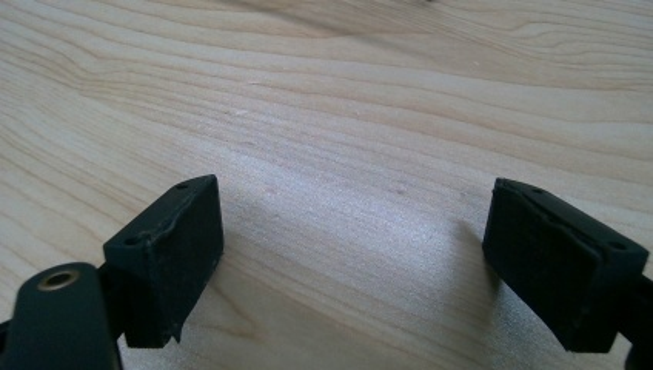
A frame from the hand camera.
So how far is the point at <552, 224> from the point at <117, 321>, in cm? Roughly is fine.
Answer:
8 centimetres
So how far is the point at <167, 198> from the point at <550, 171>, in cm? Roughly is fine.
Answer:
12 centimetres
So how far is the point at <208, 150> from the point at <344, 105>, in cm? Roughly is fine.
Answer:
5 centimetres
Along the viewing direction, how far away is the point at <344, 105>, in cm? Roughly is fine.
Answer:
13 centimetres
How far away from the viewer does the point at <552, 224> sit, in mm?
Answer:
67 millimetres
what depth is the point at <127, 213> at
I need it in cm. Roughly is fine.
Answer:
11 centimetres
